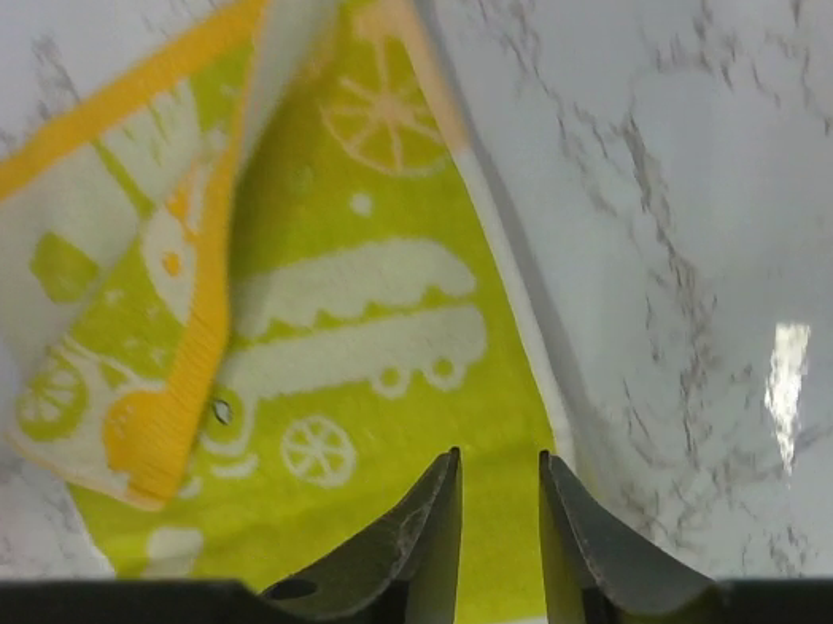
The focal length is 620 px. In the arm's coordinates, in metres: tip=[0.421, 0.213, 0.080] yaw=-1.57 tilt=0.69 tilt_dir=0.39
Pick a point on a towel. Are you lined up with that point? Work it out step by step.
Towel: pixel (266, 308)
Spot straight below the gripper: (556, 400)
Gap right in the picture ≈ -0.113 m
Gap up in the picture ≈ 0.028 m
Picture right, in the arm's axes = (cos(yaw), sin(yaw)) = (cos(-1.57), sin(-1.57)) = (0.001, -1.000)
Picture up, in the arm's axes = (-sin(yaw), cos(yaw)) = (1.000, 0.001)
Move = gap right × picture right + gap up × picture up = -0.113 × (0.001, -1.000) + 0.028 × (1.000, 0.001) = (0.028, 0.113) m
New position = tip + move = (0.421, 0.213) + (0.028, 0.113) = (0.449, 0.326) m
Length of the move = √(0.028² + 0.113²) = 0.116 m
Lined up (within 0.02 m)? 0.116 ≥ 0.02, so no
